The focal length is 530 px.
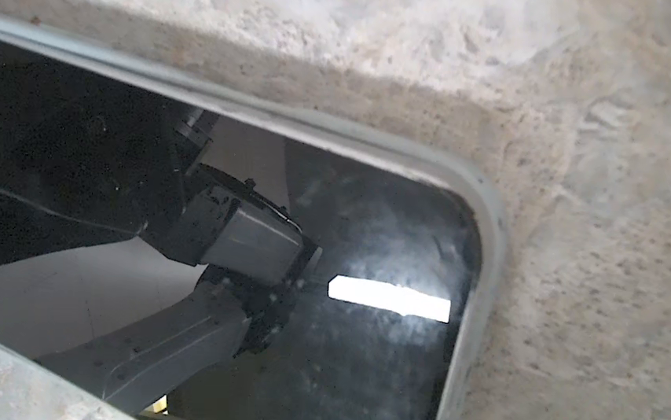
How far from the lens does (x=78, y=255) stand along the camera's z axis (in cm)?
12.9

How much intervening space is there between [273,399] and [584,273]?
70 millimetres

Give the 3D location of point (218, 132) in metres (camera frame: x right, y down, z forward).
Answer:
(-0.022, -0.014, 0.106)

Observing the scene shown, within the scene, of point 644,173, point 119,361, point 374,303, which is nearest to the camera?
point 644,173

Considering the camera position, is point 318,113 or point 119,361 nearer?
point 318,113

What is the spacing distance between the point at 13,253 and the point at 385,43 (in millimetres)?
102

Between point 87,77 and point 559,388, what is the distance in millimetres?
111

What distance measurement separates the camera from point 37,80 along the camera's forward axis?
12.1 cm

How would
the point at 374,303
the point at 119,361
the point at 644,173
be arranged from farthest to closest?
the point at 119,361, the point at 374,303, the point at 644,173

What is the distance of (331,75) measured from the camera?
3.99 inches

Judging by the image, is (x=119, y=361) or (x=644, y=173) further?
(x=119, y=361)

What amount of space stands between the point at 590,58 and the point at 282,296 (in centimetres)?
7.1

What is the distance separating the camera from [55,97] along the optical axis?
0.12m

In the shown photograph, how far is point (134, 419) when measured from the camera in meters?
0.14

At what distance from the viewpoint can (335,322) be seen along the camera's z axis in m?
0.11

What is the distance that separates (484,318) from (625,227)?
0.098 ft

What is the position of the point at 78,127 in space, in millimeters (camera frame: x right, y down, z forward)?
(-53, -16, 120)

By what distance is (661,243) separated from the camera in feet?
0.27

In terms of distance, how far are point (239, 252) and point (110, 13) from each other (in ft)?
0.18

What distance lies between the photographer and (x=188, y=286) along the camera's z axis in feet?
0.39

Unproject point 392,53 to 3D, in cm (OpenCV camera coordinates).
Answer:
(1.1, -2.6, 9.5)

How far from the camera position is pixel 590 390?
93 millimetres

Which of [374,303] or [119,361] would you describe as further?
[119,361]
